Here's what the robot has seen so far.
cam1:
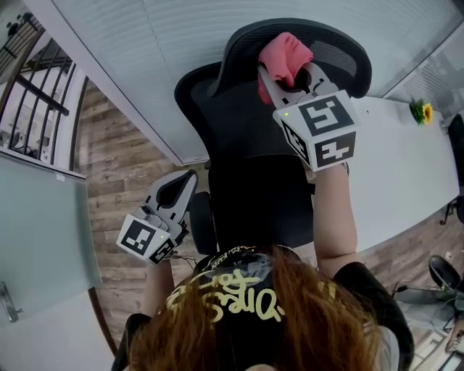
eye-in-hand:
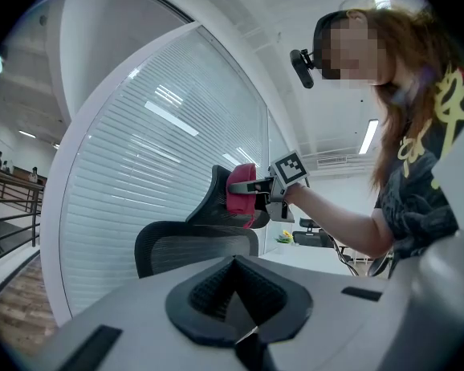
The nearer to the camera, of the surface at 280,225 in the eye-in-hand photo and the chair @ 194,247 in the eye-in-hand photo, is the chair @ 194,247 in the eye-in-hand photo.
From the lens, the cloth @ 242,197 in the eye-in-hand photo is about 12.1 inches away.
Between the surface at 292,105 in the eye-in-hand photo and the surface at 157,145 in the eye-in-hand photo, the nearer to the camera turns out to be the surface at 157,145 in the eye-in-hand photo.
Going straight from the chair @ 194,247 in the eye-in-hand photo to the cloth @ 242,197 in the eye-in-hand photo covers 8.4 inches.
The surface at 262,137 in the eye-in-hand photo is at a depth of 42.8 inches.
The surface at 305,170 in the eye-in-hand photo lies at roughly 9.3 inches from the camera.
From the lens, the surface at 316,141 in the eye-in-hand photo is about 116.2 inches away.
